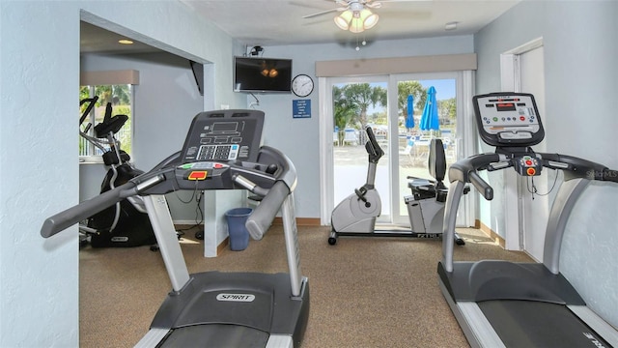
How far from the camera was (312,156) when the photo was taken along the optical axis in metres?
4.40

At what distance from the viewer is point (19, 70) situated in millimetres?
1396

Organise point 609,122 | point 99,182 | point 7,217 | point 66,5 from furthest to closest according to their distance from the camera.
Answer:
point 99,182 → point 609,122 → point 66,5 → point 7,217

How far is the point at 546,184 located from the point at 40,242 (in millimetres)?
3485

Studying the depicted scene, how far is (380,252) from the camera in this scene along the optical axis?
3332 mm

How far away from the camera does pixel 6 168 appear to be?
1.35 metres

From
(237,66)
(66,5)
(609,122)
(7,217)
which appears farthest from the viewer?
(237,66)

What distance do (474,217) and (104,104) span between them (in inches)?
203

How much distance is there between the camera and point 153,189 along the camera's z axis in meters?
1.62

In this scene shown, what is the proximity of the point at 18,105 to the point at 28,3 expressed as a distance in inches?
17.6

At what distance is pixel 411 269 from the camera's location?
2.90m

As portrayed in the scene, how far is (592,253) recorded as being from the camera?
2.05 metres

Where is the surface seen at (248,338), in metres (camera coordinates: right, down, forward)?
(-0.29, 0.80, 1.61)

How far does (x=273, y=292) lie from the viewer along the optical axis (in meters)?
1.88

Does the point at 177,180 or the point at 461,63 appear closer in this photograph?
the point at 177,180

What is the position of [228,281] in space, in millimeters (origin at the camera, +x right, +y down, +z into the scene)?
(-493, 659, 2020)

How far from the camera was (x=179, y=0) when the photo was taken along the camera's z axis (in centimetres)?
269

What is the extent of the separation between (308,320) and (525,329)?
3.93ft

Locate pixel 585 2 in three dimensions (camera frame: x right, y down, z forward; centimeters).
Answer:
(172, -106, 205)

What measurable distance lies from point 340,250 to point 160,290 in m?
1.70

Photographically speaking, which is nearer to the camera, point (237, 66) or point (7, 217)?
point (7, 217)

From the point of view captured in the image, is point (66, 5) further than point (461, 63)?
No

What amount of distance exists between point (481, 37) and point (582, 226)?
257cm
